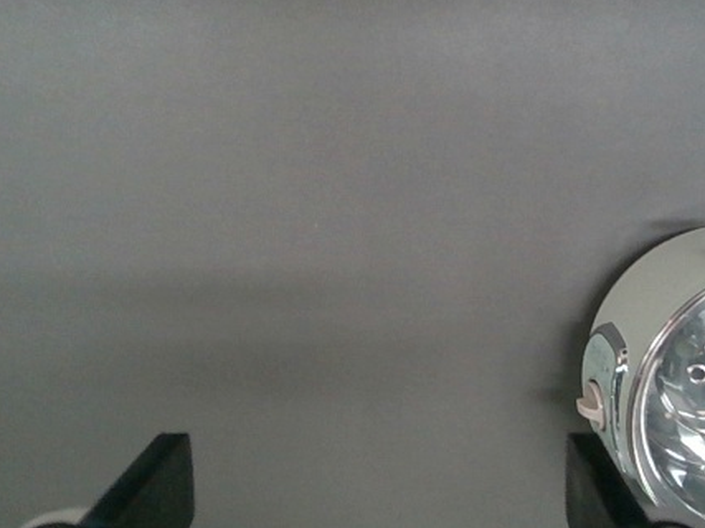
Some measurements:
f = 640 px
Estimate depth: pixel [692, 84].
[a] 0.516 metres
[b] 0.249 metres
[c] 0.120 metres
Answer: a
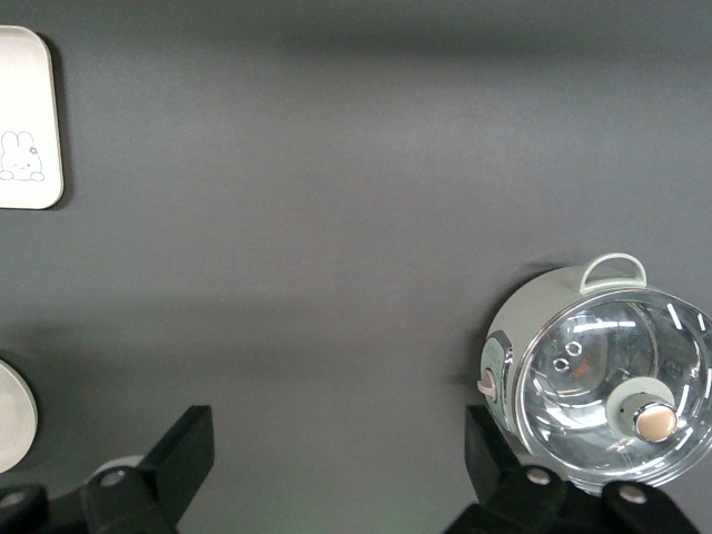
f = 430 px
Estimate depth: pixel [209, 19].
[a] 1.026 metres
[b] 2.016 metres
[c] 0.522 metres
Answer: c
